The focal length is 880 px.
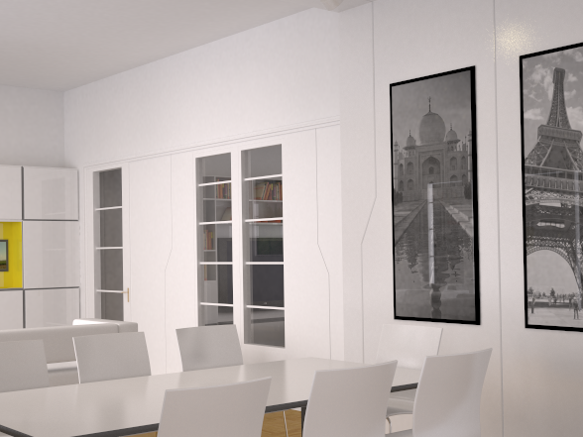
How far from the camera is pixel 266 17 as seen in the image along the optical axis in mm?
7903

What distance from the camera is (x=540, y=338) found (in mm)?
5700

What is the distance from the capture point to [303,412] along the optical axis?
476cm

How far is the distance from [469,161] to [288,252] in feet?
7.32

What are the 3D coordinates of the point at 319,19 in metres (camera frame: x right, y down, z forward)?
(0.24, -1.70, 7.56)

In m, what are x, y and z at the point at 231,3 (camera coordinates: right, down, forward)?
(-0.51, -1.81, 7.43)

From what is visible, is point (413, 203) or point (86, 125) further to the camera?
point (86, 125)

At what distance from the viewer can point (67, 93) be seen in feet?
36.5

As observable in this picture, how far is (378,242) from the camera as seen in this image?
6.79 metres

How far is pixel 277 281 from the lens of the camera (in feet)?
26.3

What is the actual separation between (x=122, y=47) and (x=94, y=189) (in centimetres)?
232

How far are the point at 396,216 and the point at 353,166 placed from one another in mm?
616

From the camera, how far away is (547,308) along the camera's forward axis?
565 centimetres

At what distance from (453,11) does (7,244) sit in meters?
6.50

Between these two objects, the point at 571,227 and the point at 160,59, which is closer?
the point at 571,227

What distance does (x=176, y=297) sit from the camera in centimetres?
918

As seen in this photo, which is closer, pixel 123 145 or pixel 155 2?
pixel 155 2

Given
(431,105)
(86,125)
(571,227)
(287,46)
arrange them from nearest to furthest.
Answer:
1. (571,227)
2. (431,105)
3. (287,46)
4. (86,125)

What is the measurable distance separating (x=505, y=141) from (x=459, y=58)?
72cm

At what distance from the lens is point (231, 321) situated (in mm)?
8530

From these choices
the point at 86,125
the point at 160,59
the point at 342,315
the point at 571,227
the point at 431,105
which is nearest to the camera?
the point at 571,227

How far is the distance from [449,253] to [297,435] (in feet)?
5.94

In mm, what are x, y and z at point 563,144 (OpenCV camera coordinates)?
(1695, -463, 5582)
